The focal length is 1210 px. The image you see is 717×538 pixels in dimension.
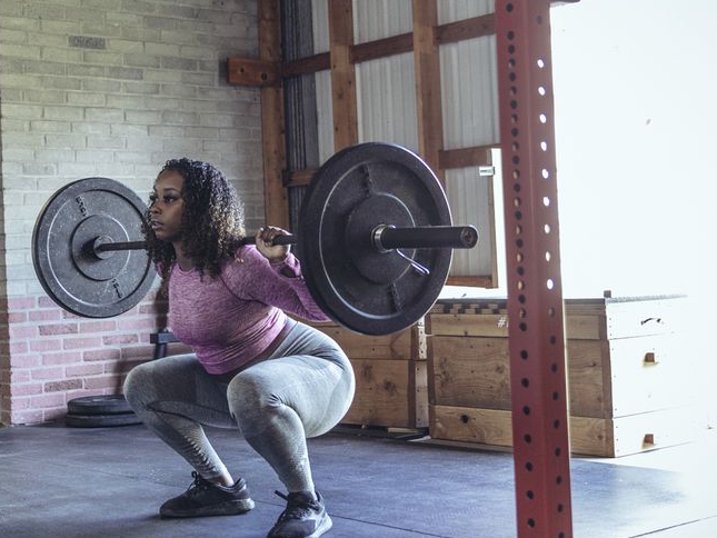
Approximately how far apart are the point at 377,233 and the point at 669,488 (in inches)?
70.3

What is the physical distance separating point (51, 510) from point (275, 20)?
4010mm

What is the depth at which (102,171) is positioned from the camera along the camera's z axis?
6.49 meters

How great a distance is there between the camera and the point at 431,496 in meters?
4.18

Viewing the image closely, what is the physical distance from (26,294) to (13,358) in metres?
0.34

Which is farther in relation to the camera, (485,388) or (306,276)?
(485,388)

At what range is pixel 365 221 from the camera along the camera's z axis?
299 cm

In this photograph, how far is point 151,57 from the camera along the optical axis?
22.2 feet

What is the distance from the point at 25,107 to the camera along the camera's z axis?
20.4 ft

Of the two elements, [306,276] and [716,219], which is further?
[716,219]

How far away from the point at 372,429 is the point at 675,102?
6.72 ft

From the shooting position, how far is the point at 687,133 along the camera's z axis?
5.40 metres

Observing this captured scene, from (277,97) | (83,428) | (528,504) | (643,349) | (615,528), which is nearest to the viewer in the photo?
(528,504)

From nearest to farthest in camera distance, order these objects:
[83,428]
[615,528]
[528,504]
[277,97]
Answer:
[528,504], [615,528], [83,428], [277,97]

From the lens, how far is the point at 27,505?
4137 millimetres

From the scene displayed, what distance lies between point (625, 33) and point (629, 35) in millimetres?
23

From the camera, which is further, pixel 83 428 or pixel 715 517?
pixel 83 428

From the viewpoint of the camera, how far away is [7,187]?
6.12m

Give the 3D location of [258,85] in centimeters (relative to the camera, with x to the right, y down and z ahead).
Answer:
(-60, -109, 719)

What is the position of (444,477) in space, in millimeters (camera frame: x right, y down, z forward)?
(319, 781, 4547)

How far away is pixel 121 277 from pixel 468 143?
2.34 meters

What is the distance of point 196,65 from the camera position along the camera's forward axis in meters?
6.96

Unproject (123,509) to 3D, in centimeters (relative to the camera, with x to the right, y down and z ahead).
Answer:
(-79, 82, 403)
